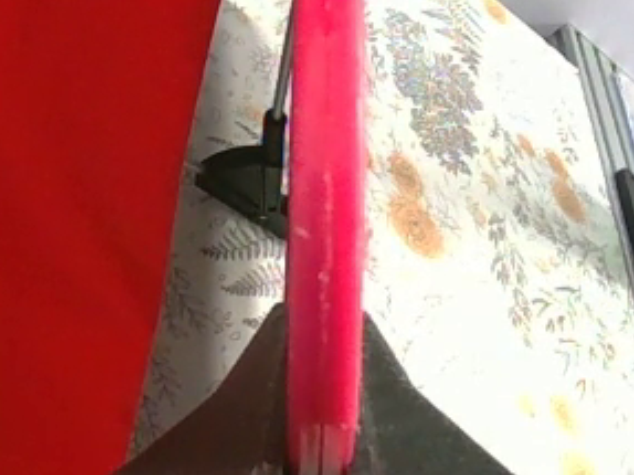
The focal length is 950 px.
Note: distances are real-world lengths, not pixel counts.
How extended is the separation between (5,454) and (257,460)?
0.571ft

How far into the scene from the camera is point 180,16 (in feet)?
0.755

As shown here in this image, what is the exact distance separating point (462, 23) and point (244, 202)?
405 millimetres

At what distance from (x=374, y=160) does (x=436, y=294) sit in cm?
9.2

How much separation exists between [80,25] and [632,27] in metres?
0.872

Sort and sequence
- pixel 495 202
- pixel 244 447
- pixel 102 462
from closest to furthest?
pixel 244 447 < pixel 102 462 < pixel 495 202

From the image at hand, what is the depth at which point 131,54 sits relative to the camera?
22.9 cm

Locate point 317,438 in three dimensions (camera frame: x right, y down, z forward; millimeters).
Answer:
(0, 18, 85)

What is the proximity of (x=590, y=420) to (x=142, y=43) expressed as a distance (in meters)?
0.441

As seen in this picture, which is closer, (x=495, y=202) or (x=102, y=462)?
(x=102, y=462)

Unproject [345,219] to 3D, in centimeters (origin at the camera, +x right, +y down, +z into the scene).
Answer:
(0.2, -0.1, 7.2)

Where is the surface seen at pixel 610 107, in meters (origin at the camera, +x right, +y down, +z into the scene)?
(0.291, -0.129, 0.926)

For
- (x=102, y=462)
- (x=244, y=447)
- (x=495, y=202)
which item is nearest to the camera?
(x=244, y=447)

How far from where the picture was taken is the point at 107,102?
0.758ft

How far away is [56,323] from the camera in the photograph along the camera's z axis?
9.54 inches

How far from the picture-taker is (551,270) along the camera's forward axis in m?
0.655

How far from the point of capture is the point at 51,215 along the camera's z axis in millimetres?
237

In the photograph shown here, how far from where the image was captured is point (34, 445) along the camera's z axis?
242 millimetres

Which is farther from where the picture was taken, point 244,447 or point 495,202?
point 495,202

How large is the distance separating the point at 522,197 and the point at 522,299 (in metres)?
0.106

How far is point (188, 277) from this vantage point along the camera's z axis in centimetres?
42.0

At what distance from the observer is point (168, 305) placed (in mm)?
403
